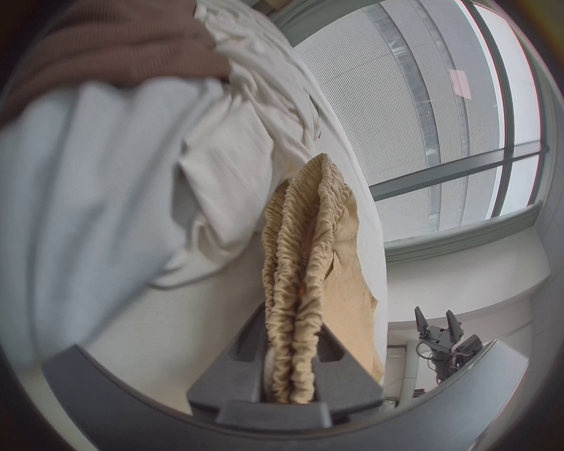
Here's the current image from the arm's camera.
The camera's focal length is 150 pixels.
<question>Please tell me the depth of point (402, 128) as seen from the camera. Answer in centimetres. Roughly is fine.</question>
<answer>Around 83 centimetres</answer>
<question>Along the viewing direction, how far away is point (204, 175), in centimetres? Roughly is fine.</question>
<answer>Around 6 centimetres</answer>
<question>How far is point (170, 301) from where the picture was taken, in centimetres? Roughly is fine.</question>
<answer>Around 7 centimetres</answer>
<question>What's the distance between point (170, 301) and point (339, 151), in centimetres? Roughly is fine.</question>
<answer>Around 53 centimetres</answer>
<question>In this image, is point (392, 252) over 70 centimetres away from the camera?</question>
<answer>Yes</answer>
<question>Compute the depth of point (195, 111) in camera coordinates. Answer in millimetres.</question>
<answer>Around 64 millimetres</answer>
